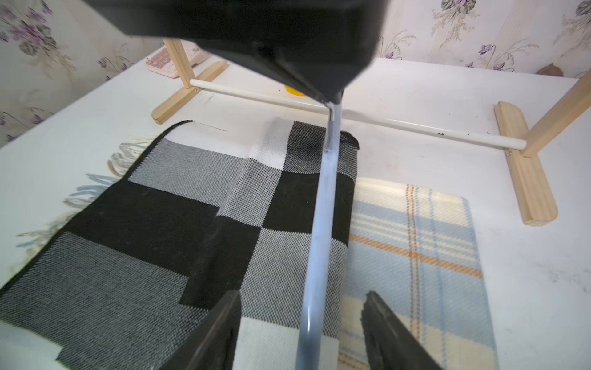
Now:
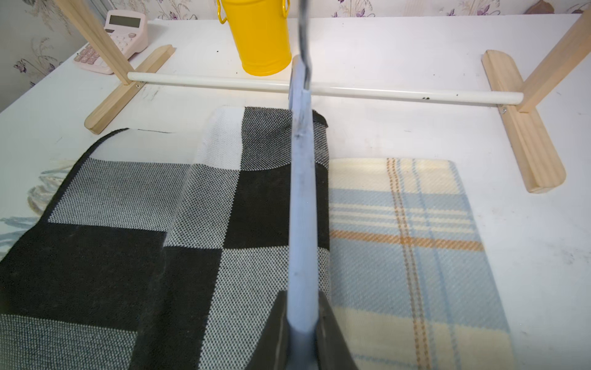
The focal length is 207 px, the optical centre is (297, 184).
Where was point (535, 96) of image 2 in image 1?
[536, 144]
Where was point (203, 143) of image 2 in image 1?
[253, 141]
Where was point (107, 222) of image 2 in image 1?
[169, 191]
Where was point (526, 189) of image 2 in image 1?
[522, 221]
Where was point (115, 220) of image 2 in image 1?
[175, 191]
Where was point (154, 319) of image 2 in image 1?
[205, 266]
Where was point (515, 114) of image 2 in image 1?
[518, 157]
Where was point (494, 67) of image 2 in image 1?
[505, 117]
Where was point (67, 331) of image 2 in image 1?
[133, 264]
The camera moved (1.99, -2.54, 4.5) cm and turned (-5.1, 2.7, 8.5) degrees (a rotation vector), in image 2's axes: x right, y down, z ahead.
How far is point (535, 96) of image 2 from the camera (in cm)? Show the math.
Same point in image 1: (536, 144)
Lens distortion: small, but non-square pixels can throw off triangulation
Depth ~ 23.2 cm
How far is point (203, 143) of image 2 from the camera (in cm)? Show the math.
Same point in image 1: (253, 141)
Lens distortion: small
With the camera's turn undone = (253, 141) rotated by (5.1, -2.7, -8.5) degrees = (234, 129)
Disparity in x = 234 - 203 = 31 px
Pixels from centre = 234 - 297 = -63 px
Depth = (focal length * move right - pixels from centre * move ahead) / disparity = (207 * 1.99 - (-63) * 4.5) / 31 = (411.93 - (-283.5)) / 31 = 695.43 / 31 = 22.4 cm
